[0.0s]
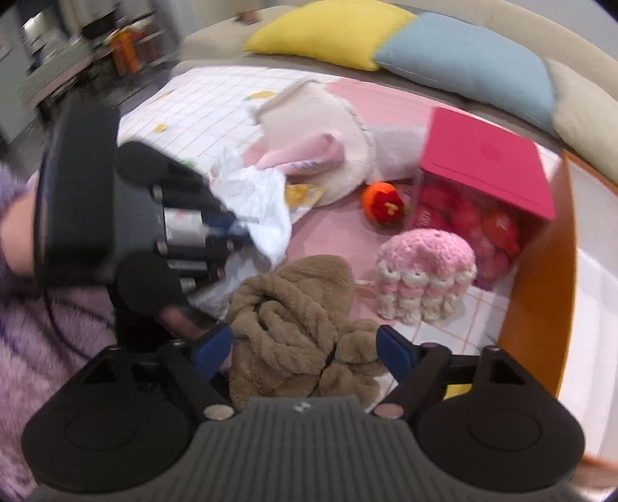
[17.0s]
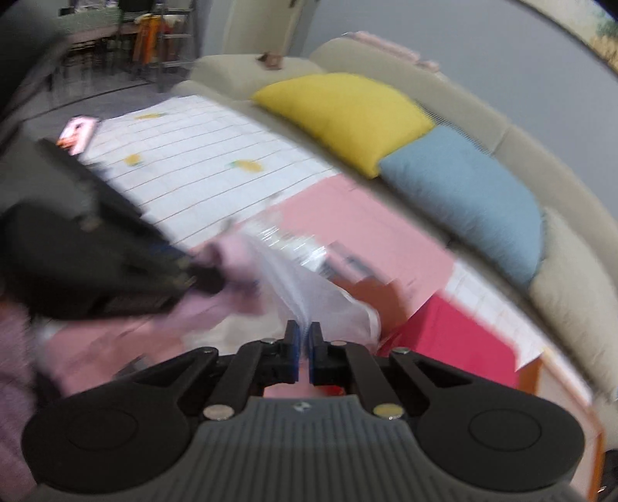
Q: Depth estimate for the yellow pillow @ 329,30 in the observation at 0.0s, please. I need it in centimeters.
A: 53.1 cm
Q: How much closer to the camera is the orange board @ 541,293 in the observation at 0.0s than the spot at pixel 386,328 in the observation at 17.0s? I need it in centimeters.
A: 12.5 cm
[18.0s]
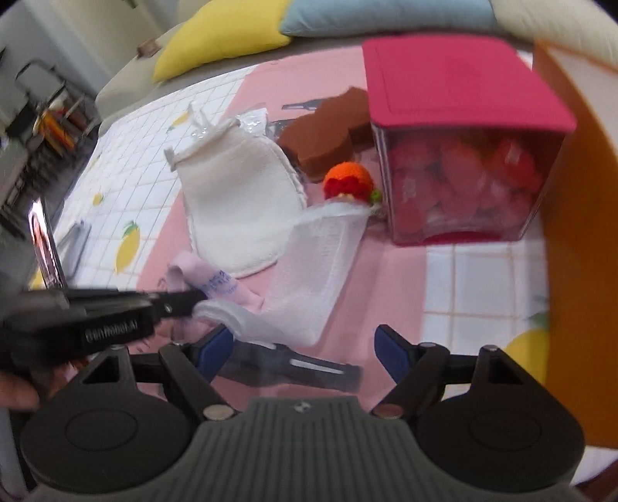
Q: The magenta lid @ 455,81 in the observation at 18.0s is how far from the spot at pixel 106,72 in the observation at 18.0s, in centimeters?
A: 275.1 cm
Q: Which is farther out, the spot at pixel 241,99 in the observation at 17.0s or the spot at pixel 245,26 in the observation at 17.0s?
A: the spot at pixel 245,26 in the observation at 17.0s
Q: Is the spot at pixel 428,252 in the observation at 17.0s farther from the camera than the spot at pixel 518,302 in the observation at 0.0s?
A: yes
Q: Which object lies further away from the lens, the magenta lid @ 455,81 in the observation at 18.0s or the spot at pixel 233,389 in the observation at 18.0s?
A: the spot at pixel 233,389 in the observation at 18.0s
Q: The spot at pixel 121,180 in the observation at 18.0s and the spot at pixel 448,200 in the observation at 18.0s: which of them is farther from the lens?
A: the spot at pixel 121,180 in the observation at 18.0s
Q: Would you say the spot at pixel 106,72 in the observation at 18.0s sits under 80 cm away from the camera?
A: no
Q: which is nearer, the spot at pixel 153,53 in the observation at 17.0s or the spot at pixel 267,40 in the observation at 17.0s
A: the spot at pixel 153,53 in the observation at 17.0s
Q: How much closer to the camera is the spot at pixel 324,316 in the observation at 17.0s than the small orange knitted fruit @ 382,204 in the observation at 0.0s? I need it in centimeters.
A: 13.4 cm
